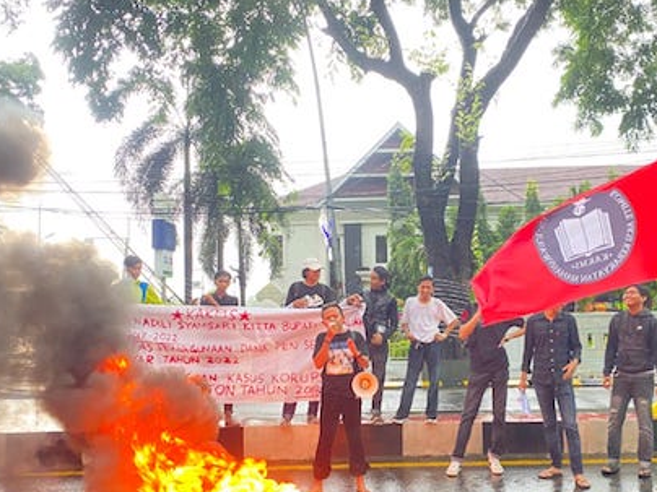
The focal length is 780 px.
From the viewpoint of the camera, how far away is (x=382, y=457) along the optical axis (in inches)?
300

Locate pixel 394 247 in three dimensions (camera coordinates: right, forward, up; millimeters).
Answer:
(2914, 34062, -75)

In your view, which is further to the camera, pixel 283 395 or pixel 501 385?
pixel 283 395

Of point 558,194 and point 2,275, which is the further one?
point 558,194

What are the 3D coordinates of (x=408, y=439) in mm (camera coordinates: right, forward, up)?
(805, 7672, -1931)

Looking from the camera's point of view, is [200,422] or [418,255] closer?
[200,422]

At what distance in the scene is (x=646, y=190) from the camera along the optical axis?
5.86m

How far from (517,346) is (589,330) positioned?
1.60 meters

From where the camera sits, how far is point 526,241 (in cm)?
633

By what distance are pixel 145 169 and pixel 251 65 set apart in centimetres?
1104

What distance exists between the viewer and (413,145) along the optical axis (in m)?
17.1

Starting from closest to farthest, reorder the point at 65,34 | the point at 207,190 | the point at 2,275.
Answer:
the point at 2,275, the point at 65,34, the point at 207,190

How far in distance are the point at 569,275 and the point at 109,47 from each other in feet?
33.0

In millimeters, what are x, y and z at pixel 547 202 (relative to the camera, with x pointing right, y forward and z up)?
(10268, 35979, 2059)

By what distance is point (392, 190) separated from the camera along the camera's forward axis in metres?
35.2

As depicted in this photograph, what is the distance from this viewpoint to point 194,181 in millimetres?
23185

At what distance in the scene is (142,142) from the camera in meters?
23.3

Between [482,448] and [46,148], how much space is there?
508 cm

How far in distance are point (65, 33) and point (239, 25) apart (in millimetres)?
2924

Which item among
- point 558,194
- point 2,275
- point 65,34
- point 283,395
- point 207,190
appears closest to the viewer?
point 2,275

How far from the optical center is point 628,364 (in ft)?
22.0

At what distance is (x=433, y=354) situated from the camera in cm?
870

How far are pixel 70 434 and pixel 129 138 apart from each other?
1987 centimetres
